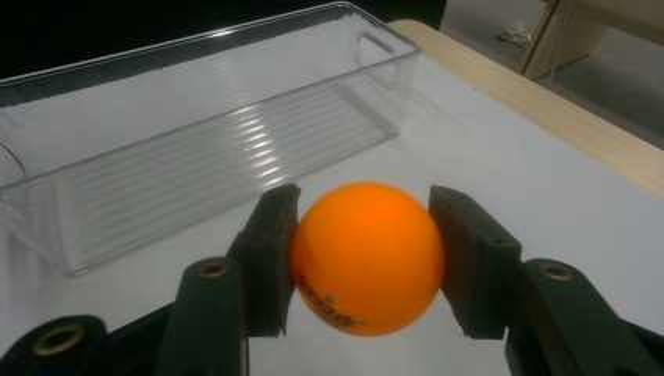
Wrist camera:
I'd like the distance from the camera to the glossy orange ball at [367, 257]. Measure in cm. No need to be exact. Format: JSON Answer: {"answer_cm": 7}
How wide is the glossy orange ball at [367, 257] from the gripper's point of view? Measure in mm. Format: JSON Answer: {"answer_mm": 37}
